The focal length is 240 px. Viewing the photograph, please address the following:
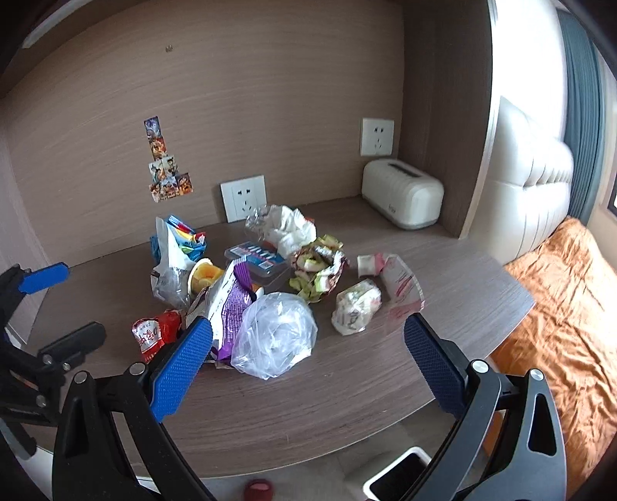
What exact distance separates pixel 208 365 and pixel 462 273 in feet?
1.273

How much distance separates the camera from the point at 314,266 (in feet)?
0.918

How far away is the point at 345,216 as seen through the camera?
467 mm

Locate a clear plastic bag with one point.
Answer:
(276,333)

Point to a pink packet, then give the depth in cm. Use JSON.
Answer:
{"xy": [399, 283], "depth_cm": 28.4}

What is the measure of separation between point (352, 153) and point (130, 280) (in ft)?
1.659

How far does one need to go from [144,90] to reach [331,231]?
1.416 feet

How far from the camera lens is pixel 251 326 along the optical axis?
0.644 feet

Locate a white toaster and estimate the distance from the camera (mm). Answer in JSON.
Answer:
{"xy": [403, 196], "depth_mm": 389}

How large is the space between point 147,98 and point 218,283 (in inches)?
13.98

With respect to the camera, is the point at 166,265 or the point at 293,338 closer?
the point at 293,338

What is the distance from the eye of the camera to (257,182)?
1.417ft

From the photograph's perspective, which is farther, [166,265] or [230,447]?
[166,265]

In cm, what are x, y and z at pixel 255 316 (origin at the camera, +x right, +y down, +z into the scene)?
(-4.5, 5.5, 19.8)

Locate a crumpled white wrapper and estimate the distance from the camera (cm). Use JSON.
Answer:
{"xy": [357, 305], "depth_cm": 23.8}

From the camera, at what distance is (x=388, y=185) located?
0.419 metres

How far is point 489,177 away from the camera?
464mm

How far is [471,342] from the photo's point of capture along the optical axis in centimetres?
22.9

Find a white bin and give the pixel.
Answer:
(401,476)

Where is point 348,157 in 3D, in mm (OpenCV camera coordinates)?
(86, -204, 472)

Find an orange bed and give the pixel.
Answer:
(567, 308)

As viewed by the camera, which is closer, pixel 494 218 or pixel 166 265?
pixel 166 265

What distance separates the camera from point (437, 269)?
0.338 m
